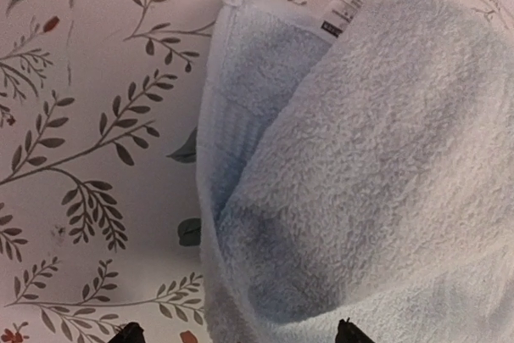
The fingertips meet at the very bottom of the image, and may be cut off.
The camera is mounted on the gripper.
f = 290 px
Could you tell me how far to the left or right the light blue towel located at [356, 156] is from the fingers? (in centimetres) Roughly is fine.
4 centimetres right

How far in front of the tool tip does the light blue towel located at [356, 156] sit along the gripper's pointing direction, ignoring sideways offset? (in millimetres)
31 millimetres

